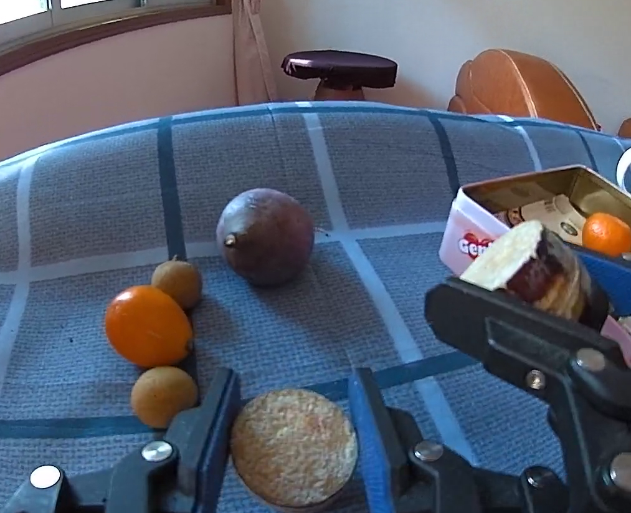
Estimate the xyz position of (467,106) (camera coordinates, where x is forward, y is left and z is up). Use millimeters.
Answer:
(1717, -771, 762)

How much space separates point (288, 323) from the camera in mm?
188

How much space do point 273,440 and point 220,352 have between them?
0.272 ft

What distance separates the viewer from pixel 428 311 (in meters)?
0.10

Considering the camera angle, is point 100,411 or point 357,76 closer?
point 100,411

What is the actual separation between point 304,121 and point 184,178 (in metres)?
0.09

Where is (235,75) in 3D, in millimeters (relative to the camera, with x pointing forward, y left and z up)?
(2064, 463, 1092)

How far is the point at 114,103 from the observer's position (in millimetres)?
1202

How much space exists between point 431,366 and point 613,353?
0.11 m

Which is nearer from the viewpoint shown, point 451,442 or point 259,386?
point 451,442

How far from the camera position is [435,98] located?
7.339ft

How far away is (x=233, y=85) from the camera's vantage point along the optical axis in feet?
6.87

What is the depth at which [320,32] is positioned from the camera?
2120 mm

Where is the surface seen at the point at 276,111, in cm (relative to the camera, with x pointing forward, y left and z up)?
(26.5, 2.7, 10.7)

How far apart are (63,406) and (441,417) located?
169 mm

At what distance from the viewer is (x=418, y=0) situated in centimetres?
187.0

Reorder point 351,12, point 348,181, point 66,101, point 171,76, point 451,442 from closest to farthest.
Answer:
1. point 451,442
2. point 348,181
3. point 66,101
4. point 171,76
5. point 351,12

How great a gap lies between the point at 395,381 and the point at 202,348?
92 millimetres

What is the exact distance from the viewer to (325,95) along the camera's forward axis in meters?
1.88

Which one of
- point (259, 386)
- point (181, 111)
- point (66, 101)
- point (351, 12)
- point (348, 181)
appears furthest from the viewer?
point (351, 12)

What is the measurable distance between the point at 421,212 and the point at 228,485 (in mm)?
216

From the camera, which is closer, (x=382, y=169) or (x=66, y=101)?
(x=382, y=169)

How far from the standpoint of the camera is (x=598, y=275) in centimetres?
10.1
